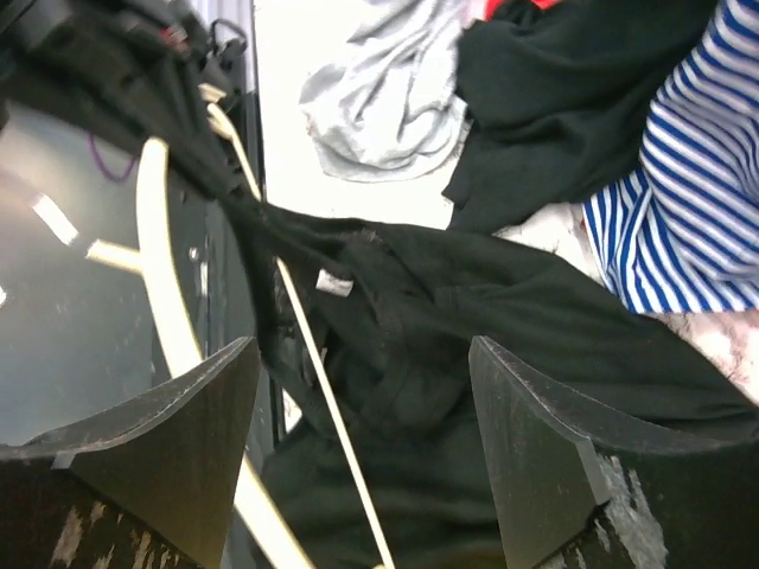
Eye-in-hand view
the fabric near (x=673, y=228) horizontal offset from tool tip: 18.6 centimetres right
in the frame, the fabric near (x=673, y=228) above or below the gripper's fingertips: above
